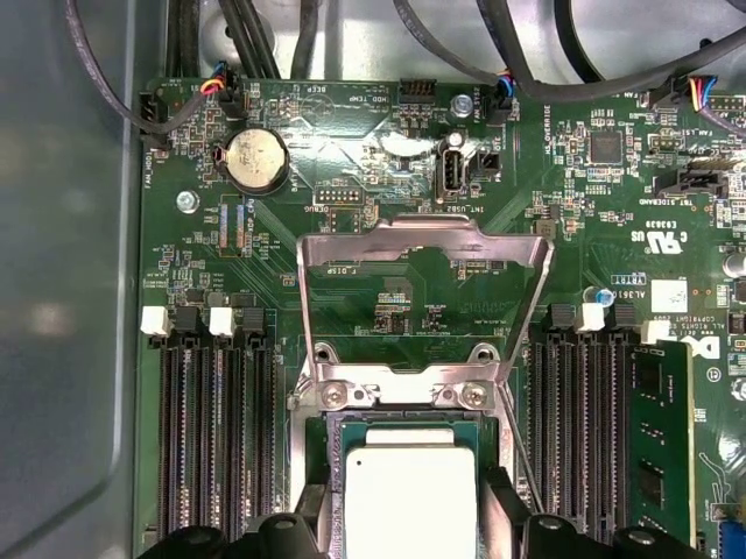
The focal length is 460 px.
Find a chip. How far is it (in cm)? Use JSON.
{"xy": [607, 151], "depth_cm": 16.3}
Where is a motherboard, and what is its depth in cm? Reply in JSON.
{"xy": [625, 381], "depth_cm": 15.4}
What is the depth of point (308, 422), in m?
0.155
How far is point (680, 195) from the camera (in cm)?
16.2
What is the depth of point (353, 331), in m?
0.158
